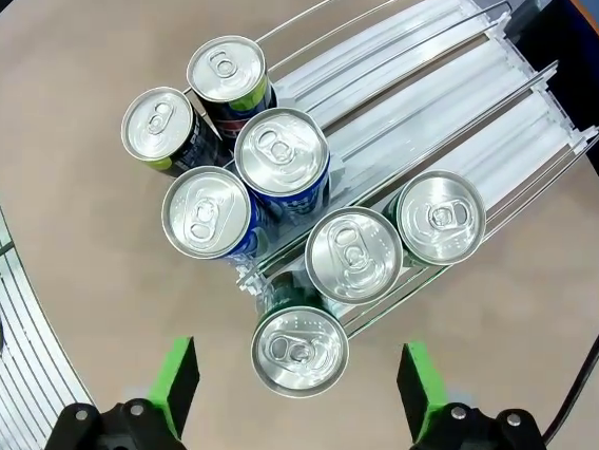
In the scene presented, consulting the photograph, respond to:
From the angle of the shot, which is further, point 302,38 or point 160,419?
point 302,38

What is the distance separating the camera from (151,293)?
13.51 inches

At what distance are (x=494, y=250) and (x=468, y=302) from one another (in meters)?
0.055

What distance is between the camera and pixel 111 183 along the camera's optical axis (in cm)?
35.9

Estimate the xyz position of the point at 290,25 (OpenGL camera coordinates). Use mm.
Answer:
(-9, 211, -365)

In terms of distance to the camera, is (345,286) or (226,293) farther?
(226,293)

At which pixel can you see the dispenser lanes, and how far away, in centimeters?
(462, 96), 34.0 centimeters

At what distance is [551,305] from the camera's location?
31.5 cm

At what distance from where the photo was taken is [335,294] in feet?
0.640

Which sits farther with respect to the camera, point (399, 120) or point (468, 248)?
point (399, 120)

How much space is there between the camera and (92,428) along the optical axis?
8.0 cm

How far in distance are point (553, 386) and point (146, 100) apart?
1.469 feet

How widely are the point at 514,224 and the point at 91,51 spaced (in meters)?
0.509

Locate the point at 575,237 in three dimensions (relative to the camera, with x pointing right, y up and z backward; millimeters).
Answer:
(286, -9, -320)

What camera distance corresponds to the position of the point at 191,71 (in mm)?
231

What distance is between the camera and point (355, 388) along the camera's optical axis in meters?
0.320

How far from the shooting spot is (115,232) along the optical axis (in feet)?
1.156

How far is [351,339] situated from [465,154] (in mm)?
202
